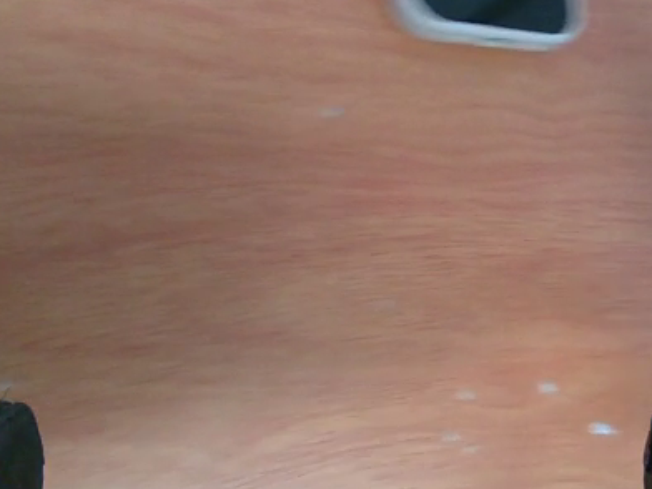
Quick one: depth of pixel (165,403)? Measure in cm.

16.9 cm

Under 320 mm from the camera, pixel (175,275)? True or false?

true

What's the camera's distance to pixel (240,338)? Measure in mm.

179 mm

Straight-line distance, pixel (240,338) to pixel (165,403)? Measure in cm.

2.5 cm

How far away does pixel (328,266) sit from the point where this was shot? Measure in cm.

19.2 cm

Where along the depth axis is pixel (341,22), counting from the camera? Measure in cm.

20.1 cm

